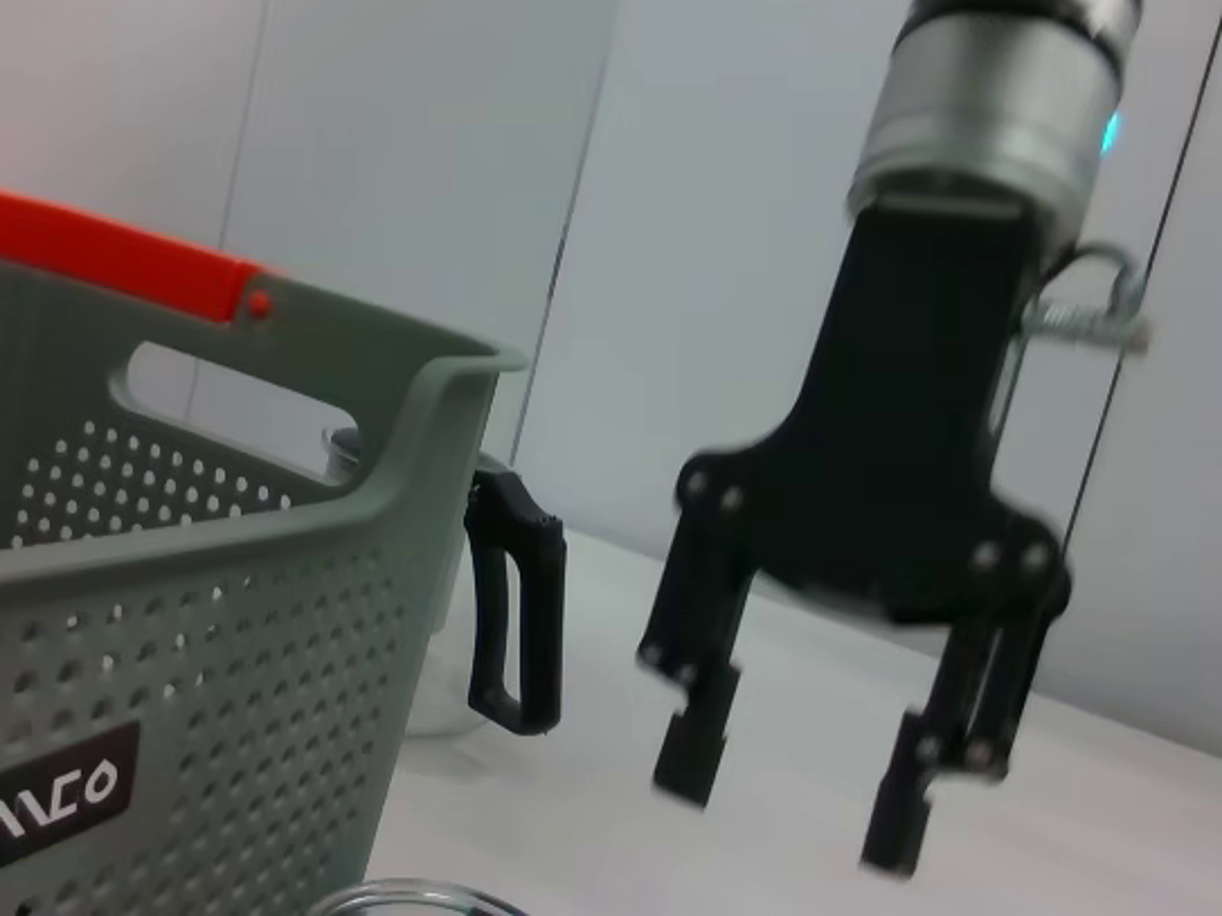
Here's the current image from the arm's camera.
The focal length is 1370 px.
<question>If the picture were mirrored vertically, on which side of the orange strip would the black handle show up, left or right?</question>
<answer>right</answer>
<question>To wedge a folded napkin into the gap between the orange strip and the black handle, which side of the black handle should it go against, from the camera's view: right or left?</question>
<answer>left</answer>
